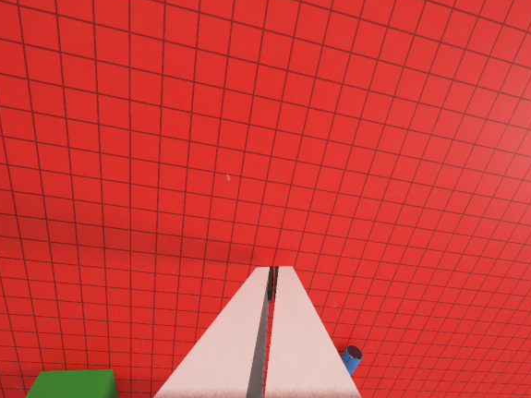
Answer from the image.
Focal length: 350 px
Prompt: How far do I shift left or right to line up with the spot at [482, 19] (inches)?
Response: Right by 3.0 inches

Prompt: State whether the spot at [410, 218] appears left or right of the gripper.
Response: Right

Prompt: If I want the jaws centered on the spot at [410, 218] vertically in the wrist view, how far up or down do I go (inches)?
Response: Up by 0.8 inches

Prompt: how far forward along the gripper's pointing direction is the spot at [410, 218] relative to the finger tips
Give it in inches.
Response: 0.5 inches

